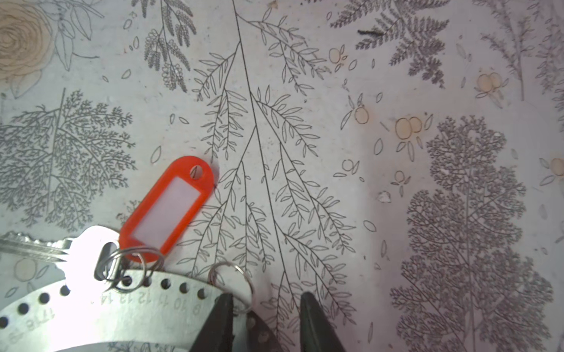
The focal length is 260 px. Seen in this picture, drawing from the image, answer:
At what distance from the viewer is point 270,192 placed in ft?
0.410

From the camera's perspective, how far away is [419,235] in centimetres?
13.7

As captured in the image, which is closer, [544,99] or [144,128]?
[144,128]

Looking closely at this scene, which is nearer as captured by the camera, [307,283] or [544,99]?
[307,283]

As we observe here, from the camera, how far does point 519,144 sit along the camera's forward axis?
154mm

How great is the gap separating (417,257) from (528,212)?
71 mm

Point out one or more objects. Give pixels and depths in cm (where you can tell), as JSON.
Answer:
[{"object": "small split ring", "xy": [130, 261]}, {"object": "red-tagged key", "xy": [79, 253], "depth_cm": 10.6}]

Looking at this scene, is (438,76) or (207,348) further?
(438,76)

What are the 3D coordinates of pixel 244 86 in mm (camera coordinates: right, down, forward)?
(-20, -43, 128)

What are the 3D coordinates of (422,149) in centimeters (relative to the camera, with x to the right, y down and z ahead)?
(7.5, -1.4, 14.3)

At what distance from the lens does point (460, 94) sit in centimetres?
15.1

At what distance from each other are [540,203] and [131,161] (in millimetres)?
218

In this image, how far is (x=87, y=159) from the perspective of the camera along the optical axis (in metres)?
0.111

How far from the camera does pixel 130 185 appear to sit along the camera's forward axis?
0.372 feet

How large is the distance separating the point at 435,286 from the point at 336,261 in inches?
2.09

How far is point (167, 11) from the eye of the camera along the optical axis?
0.124 meters

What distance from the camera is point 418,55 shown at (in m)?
0.148

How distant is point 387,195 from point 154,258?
116 mm
